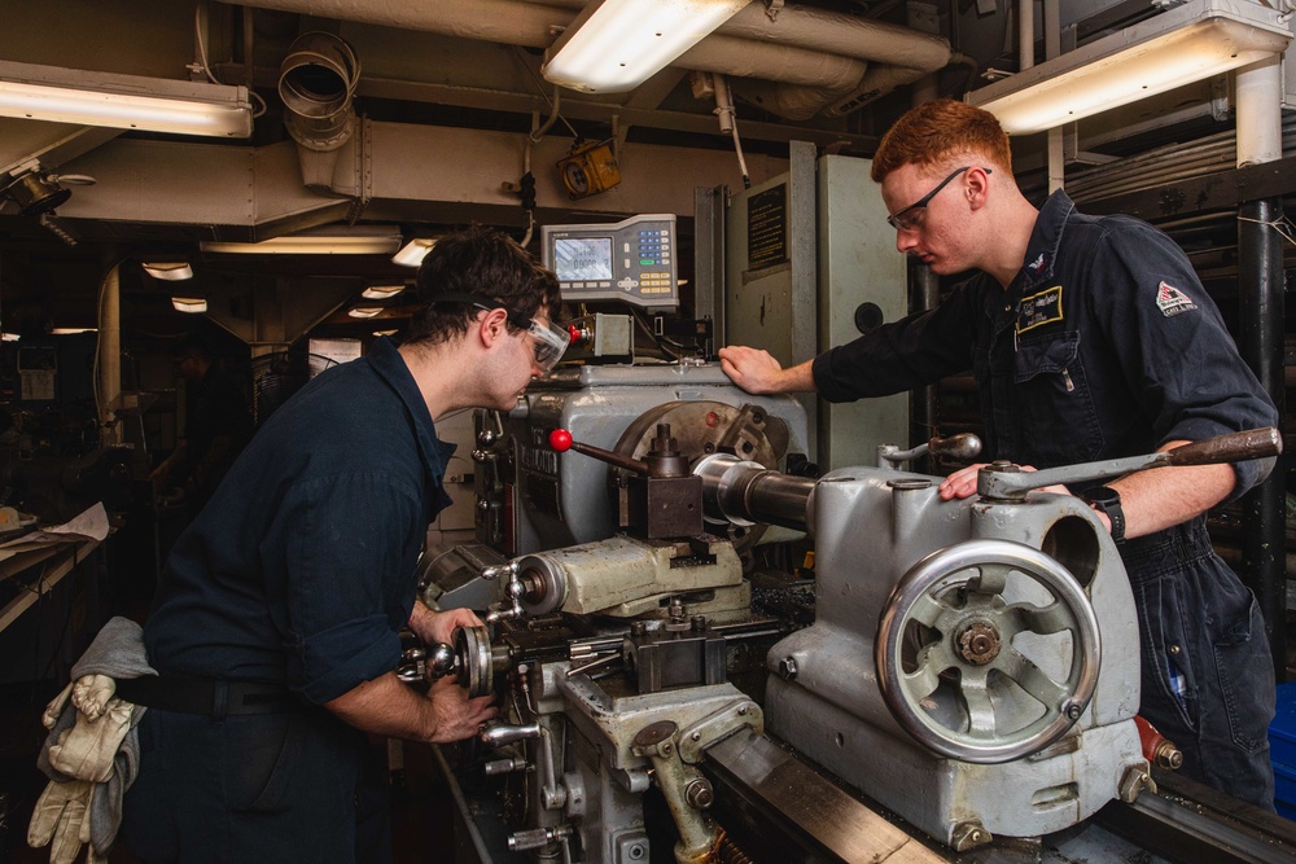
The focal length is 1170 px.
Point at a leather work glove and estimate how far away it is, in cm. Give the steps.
Pixel: (92, 744)
Endpoints: (64, 772), (131, 704)
Size in the image = √((131 − 64)² + (772 − 704)²) = 95 px
Real size ≈ 12.3 cm
Distance from the camera = focal length × real size / size in the image = 1170 × 12.3 / 95 = 151.5 cm
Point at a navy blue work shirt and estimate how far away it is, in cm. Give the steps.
Pixel: (1073, 350)
Endpoints: (821, 354), (1240, 358)
Size in the image = √((1240 − 821)² + (358 − 354)²) = 419 px
Real size ≈ 56.6 cm
Distance from the camera = focal length × real size / size in the image = 1170 × 56.6 / 419 = 158.0 cm
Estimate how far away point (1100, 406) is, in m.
1.57
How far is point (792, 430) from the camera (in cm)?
211.9
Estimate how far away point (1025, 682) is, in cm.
114.7
